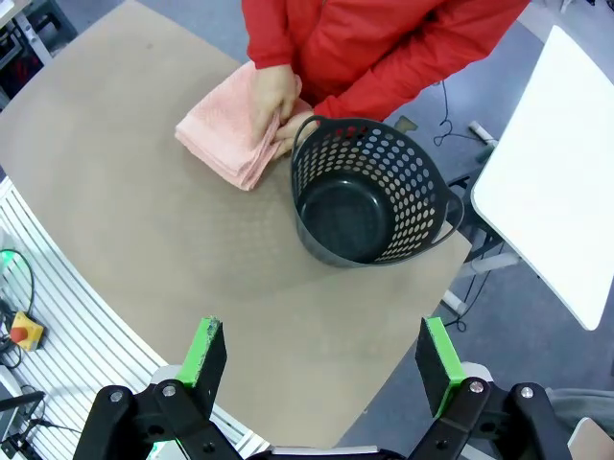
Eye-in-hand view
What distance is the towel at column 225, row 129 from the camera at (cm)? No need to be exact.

65 cm

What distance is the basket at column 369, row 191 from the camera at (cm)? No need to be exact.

72 cm

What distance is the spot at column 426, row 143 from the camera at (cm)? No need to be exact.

186 cm

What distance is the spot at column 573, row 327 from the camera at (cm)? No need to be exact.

174 cm

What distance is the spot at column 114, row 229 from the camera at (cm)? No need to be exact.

64 cm

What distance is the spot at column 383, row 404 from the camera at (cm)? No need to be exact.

153 cm

